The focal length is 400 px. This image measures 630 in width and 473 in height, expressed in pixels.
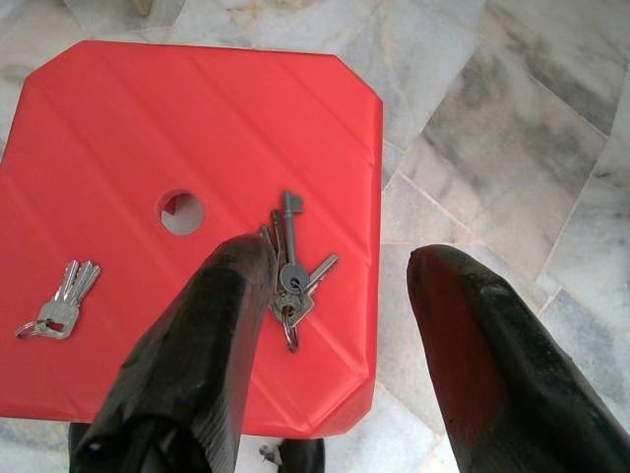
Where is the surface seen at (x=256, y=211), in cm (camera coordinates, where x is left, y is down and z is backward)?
(3.7, -1.5, -25.5)

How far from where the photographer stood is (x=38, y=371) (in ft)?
0.762

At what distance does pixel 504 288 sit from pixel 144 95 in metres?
0.279

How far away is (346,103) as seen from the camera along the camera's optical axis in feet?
0.898

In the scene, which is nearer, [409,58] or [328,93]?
[328,93]

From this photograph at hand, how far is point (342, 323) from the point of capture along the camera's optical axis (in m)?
0.238

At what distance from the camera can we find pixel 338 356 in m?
0.234

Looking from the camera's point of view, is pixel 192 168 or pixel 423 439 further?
pixel 423 439

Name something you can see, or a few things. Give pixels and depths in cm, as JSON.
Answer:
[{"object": "red stool", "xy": [118, 118], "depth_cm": 27.2}]

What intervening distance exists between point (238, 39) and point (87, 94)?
1.954ft

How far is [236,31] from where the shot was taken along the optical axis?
2.623ft

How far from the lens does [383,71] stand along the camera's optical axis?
78.0cm

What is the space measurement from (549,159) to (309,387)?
2.364 feet

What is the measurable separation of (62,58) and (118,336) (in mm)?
206

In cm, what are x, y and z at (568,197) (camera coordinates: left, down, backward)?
(-47.2, -6.9, -72.4)

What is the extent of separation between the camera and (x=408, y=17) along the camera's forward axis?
811 millimetres

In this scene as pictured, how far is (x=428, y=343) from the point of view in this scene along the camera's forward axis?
0.089m

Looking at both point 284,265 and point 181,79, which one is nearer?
point 284,265
